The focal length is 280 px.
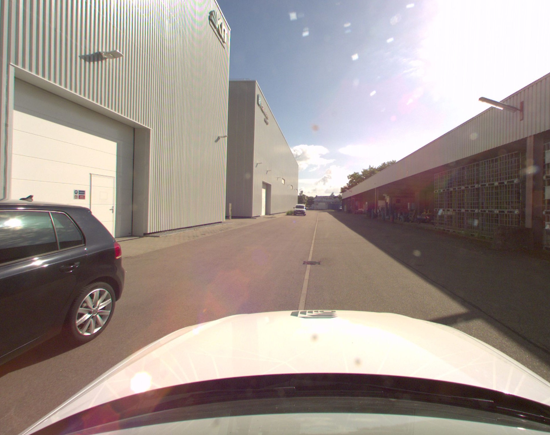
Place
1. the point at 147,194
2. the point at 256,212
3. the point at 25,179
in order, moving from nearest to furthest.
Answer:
the point at 25,179
the point at 147,194
the point at 256,212

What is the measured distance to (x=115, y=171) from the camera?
11.2 m

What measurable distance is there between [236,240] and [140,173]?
15.7 feet

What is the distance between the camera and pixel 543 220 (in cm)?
819

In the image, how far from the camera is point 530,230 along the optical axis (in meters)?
8.22

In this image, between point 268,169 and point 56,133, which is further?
point 268,169

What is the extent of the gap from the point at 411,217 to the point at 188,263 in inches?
896

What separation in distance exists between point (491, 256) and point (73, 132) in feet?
43.1

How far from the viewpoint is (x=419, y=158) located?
62.3 feet

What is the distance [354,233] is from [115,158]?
11290mm

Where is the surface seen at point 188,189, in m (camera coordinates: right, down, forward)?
(-4.54, -1.51, 15.44)

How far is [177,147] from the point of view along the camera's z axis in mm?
14204

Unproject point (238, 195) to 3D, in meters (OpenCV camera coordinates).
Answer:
(-3.70, -2.35, 29.89)

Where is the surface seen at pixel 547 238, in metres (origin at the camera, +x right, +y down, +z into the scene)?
(9.13, 0.73, 8.23)

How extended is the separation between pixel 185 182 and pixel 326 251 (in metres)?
9.09

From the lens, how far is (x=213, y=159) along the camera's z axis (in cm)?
1862

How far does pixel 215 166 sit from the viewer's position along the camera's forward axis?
749 inches

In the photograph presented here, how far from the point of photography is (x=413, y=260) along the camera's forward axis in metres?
7.12

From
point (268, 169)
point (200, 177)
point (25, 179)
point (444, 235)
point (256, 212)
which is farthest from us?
point (268, 169)

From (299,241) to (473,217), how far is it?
8.99 m

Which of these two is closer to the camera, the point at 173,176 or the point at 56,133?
the point at 56,133

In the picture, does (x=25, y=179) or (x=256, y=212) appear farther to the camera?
(x=256, y=212)

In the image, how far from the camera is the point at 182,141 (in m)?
14.6
